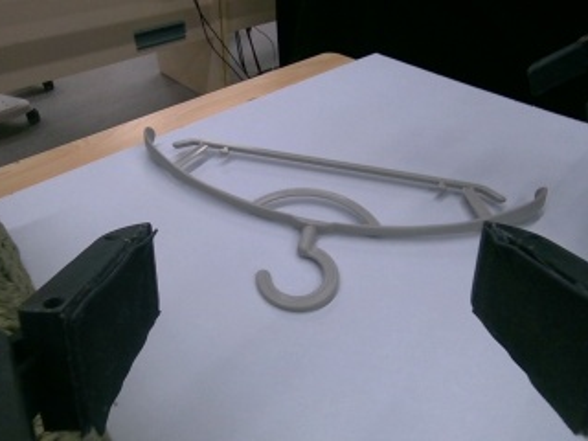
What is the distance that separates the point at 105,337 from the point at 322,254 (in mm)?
265

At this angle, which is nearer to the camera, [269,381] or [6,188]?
[269,381]

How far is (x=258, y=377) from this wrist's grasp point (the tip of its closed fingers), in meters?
0.171

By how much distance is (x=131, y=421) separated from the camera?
9.04 inches

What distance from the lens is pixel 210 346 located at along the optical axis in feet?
0.882

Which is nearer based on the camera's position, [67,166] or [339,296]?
[339,296]

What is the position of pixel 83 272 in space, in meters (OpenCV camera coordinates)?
(-0.040, 0.010, 0.073)

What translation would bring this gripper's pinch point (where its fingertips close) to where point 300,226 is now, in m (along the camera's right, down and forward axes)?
(0.001, -0.002, 0.242)

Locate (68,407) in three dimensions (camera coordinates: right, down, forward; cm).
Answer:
(-3.7, 3.1, 6.4)

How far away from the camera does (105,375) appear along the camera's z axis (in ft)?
0.232

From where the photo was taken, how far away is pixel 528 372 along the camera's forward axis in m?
0.082

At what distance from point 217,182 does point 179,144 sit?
0.072 m

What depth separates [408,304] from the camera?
0.303 meters

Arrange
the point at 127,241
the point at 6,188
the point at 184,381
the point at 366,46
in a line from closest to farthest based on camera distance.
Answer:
the point at 127,241 → the point at 184,381 → the point at 6,188 → the point at 366,46

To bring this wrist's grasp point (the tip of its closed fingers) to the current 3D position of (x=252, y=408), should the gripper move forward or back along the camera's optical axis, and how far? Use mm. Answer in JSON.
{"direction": "forward", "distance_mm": 126}

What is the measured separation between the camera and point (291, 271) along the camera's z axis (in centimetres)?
32.2

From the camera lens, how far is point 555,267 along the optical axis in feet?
0.246

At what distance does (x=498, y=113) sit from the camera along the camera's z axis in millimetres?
539

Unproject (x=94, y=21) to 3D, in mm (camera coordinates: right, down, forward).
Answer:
(-671, -671, 1299)

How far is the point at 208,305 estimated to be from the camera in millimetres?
293

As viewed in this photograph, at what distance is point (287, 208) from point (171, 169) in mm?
129

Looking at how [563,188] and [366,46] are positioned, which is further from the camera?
[366,46]

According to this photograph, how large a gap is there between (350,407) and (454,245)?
0.580 feet

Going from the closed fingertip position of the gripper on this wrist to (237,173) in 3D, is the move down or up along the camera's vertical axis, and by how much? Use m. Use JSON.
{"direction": "up", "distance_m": 0.057}

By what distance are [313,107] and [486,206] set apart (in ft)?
0.857

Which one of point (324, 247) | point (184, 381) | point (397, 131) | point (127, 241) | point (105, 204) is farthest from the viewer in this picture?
point (397, 131)

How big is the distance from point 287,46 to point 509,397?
150.9cm
